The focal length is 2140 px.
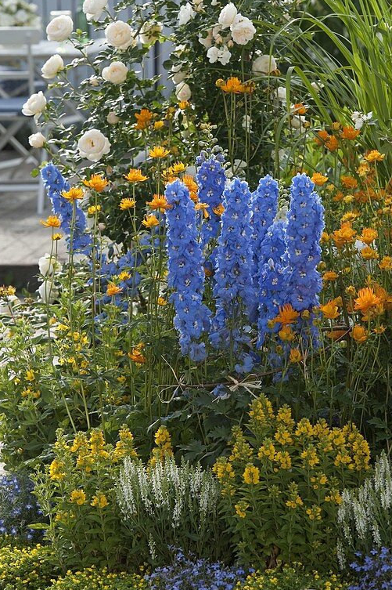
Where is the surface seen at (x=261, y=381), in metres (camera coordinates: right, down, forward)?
(0.19, 0.25, 6.22)

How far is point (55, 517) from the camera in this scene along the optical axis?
595 centimetres

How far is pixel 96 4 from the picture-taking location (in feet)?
25.4

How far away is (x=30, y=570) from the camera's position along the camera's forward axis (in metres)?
5.98

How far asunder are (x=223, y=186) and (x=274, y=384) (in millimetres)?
733

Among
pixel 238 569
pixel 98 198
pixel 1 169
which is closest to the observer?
pixel 238 569

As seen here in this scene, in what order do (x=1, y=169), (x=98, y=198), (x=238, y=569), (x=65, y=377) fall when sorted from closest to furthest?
(x=238, y=569) < (x=65, y=377) < (x=98, y=198) < (x=1, y=169)

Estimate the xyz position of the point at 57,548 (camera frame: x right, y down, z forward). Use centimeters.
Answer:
(-38, 70, 592)

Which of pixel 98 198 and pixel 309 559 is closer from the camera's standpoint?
pixel 309 559

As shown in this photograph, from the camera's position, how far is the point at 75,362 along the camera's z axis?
6667 mm

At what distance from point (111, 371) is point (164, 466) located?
0.61 metres

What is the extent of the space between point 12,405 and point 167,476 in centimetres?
111

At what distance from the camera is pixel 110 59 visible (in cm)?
806

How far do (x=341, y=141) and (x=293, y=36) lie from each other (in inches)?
44.4

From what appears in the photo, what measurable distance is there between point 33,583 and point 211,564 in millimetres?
515

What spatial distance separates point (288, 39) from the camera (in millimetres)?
7630

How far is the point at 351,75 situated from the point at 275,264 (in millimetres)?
5229

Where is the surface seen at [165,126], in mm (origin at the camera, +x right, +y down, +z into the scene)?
(-115, -632, 8020)

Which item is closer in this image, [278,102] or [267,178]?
[267,178]

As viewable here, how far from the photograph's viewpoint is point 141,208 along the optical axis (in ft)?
26.0

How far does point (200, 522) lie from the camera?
5796mm

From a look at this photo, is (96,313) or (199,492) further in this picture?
(96,313)

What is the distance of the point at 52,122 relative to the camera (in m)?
8.09
